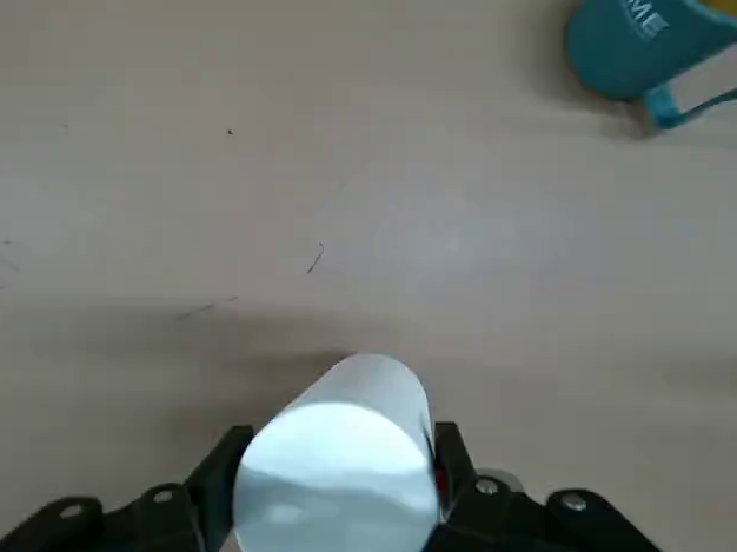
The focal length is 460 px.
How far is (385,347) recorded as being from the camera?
11.22 inches

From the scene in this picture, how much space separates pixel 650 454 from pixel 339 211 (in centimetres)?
25.2

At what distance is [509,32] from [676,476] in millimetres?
304

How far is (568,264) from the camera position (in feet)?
0.95

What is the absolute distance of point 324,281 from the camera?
28.5cm

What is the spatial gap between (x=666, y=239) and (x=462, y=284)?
0.449ft

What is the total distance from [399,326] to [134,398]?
0.557 ft

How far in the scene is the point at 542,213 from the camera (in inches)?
11.37

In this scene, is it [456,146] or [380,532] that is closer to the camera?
[380,532]

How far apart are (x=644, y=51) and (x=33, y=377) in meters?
0.40

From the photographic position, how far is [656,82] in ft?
0.86

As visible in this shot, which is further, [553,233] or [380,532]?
[553,233]

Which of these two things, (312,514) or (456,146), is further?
(456,146)

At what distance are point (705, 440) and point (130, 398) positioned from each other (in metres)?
0.36

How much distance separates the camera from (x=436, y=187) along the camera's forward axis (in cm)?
28.7

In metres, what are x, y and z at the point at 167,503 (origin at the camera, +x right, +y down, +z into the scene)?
(-0.045, 0.051, 0.101)

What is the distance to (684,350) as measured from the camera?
0.951ft

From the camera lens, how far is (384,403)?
0.13m

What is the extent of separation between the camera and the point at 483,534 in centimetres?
8.3

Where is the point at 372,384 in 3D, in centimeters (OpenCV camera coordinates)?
(0.1, 3.4, 14.5)

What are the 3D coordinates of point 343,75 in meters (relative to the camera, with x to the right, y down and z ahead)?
(-0.016, -0.126, 0.287)
